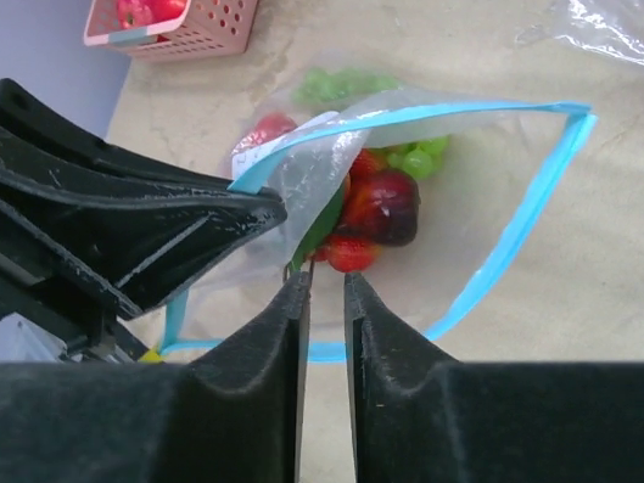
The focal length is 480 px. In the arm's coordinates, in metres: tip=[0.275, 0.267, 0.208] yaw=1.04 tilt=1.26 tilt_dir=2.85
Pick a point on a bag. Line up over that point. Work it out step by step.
Bag: pixel (510, 150)
Spot straight below the gripper: (515, 324)
Gap right in the image ≈ 0.012 m
Gap up in the image ≈ 0.115 m
Image right, in the arm's axes = (cos(yaw), sin(yaw)) = (cos(1.04), sin(1.04)) = (0.506, 0.862)
Image up, in the arm's axes = (-sin(yaw), cos(yaw)) = (-0.862, 0.506)
Move = gap right × image right + gap up × image up = 0.012 × (0.506, 0.862) + 0.115 × (-0.862, 0.506) = (-0.093, 0.069) m
Target = tip + move = (0.275, 0.267) + (-0.093, 0.069) = (0.182, 0.336) m
Distance to move = √((-0.093)² + 0.069²) = 0.116 m
Lined up already (within 0.02 m)? 0.116 ≥ 0.02, so no
